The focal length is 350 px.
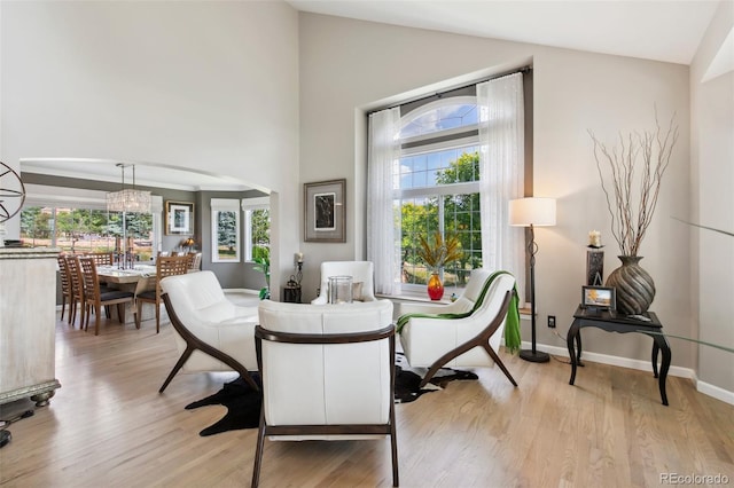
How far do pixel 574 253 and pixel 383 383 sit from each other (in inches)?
105

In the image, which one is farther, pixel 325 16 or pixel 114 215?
pixel 114 215

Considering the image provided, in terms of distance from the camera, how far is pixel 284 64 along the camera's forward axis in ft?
17.3

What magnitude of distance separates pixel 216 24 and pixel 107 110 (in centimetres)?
184

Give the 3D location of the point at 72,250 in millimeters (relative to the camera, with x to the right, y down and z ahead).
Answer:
(-5480, 118, 6434)

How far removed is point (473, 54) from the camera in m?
3.98

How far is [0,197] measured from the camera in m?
2.77

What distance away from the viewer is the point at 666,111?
3000 millimetres

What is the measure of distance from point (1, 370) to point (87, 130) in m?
2.19

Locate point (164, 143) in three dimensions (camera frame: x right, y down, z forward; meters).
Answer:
(-2.27, -1.13, 3.88)

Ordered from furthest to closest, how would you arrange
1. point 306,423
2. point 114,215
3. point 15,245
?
point 114,215 > point 15,245 > point 306,423

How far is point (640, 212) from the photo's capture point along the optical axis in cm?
306

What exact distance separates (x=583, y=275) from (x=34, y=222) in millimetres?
8309

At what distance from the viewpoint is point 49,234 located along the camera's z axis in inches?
243

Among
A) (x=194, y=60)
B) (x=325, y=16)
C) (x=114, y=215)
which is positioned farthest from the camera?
(x=114, y=215)

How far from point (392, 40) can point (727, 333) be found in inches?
181

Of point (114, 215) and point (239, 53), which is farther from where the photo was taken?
point (114, 215)

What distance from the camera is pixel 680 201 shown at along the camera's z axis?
9.66 feet

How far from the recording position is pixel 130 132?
11.8ft

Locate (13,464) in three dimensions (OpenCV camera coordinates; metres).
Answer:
(-1.91, 1.19, 1.87)

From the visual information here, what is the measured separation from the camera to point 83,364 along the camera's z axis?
3.34 metres

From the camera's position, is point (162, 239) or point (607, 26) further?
point (162, 239)

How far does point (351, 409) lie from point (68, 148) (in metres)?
3.49
